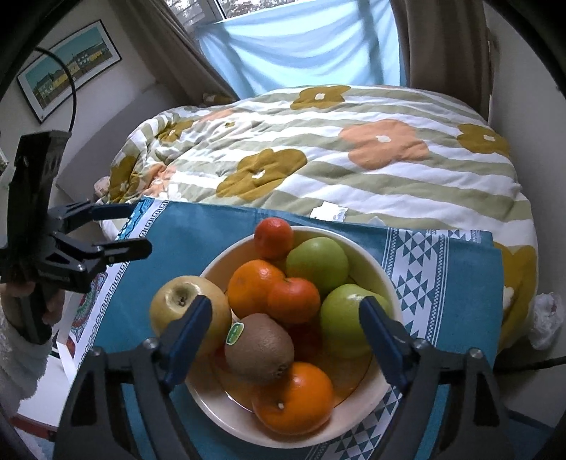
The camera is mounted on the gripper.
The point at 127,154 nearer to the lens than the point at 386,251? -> no
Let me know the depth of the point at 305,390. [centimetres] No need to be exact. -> Its depth is about 11cm.
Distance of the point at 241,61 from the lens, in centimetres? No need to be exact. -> The depth is 111cm.
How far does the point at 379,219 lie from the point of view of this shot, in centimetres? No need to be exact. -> 45cm from the camera.
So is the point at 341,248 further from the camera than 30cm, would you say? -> no
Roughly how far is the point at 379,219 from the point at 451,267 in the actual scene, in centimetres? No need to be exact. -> Just about 30cm.
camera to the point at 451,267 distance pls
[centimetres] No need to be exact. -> Roughly 17cm from the viewpoint.
